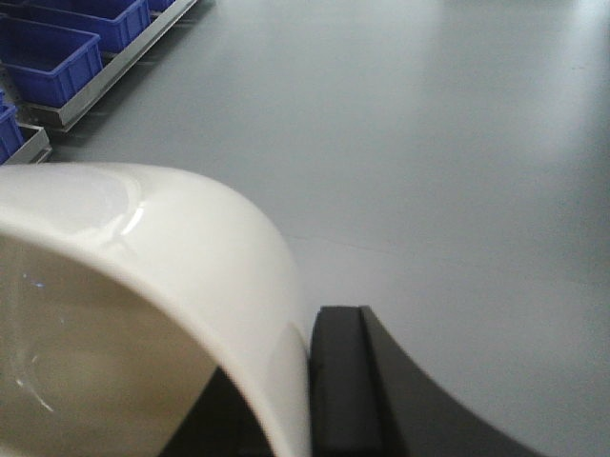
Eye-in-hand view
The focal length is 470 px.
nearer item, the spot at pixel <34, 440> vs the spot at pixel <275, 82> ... The spot at pixel <34, 440>.
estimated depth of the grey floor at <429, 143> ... 178.0 cm.
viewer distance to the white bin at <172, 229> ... 10.0 cm.
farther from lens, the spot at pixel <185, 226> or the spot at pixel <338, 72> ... The spot at pixel <338, 72>.
